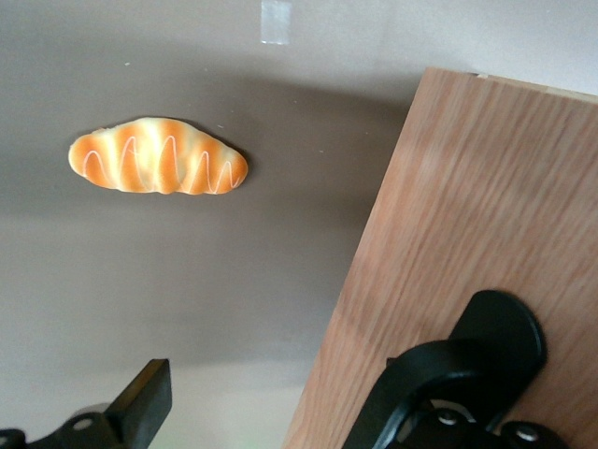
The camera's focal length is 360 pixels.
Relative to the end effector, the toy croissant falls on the left.
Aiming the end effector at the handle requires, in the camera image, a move up.
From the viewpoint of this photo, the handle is 12 cm away.
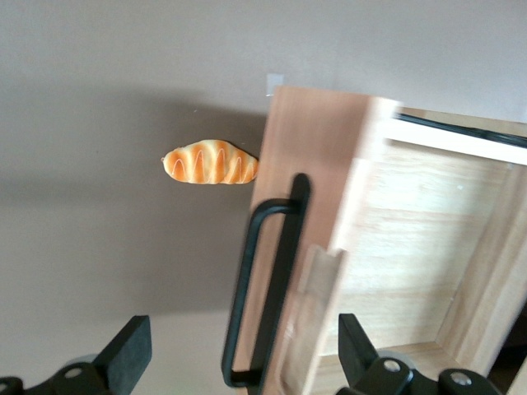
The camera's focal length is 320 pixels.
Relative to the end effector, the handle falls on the right.
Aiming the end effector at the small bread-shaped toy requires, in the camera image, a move up.
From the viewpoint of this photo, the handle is 25 cm away.
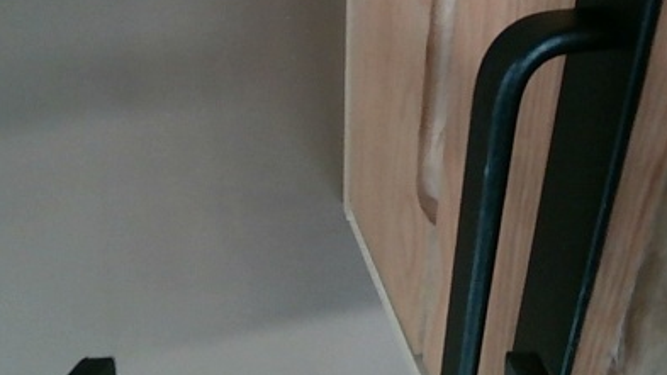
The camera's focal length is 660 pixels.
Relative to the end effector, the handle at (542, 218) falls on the right.
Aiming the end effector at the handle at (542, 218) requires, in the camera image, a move up.
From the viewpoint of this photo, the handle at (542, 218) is 20 cm away.
